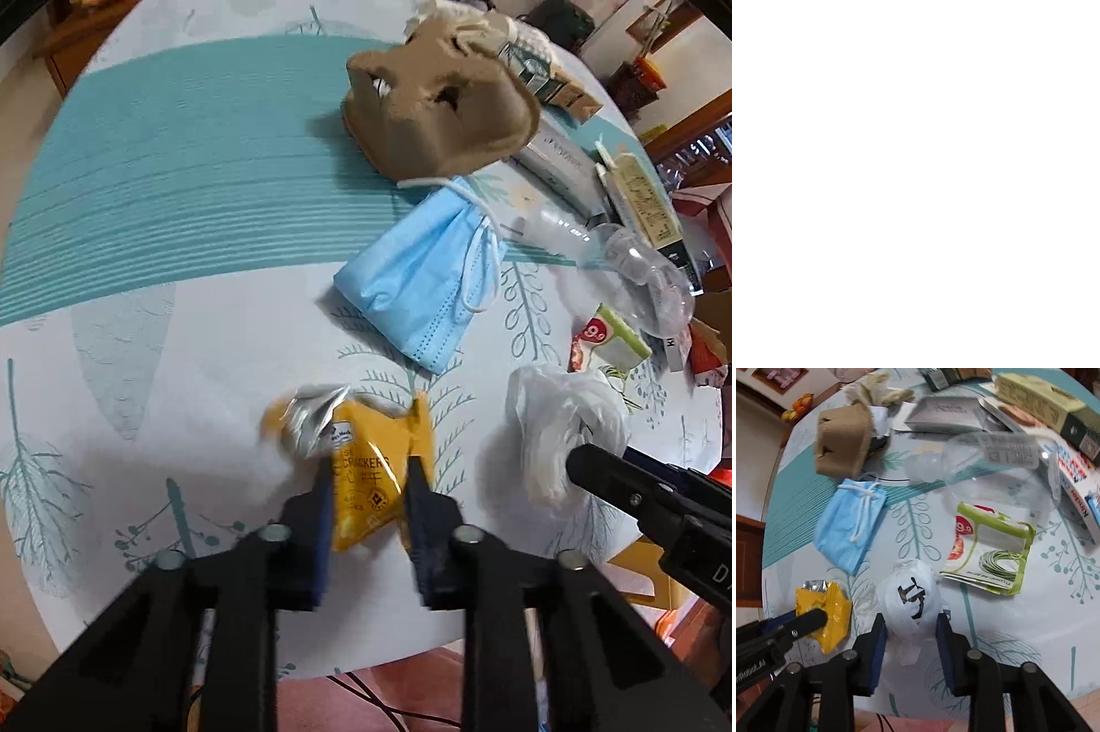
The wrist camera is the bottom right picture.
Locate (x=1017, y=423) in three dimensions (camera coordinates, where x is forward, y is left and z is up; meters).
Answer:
(0.121, -0.086, 0.112)

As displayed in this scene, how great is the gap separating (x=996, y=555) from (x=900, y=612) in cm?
8.1

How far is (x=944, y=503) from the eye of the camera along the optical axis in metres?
0.16

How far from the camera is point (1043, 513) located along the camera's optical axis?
0.13 m

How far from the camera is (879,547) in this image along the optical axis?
17.7cm

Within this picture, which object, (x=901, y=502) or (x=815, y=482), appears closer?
(x=901, y=502)

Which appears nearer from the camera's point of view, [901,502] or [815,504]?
[901,502]

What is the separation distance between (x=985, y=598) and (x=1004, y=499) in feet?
0.27

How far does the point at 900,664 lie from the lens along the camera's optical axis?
0.474ft

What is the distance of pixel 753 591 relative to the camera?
1.35 metres

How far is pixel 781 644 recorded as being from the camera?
8.5cm

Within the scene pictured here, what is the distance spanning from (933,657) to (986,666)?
0.09 meters

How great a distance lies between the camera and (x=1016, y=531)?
11.3 cm

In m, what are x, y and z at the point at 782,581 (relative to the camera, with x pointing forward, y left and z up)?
(0.231, 0.203, -0.041)

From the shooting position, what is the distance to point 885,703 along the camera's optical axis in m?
0.14

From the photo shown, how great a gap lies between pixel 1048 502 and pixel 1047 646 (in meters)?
0.12

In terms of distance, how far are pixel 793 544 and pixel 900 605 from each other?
21.8 cm

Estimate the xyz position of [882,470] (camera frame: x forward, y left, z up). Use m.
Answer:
(0.198, 0.038, 0.090)

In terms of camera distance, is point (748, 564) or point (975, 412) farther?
point (748, 564)

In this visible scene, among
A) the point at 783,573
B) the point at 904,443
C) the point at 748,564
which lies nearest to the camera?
the point at 904,443

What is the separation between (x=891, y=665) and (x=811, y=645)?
11.6cm

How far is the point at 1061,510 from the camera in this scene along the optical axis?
0.12 meters

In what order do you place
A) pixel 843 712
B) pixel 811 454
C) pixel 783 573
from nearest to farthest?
pixel 843 712, pixel 783 573, pixel 811 454
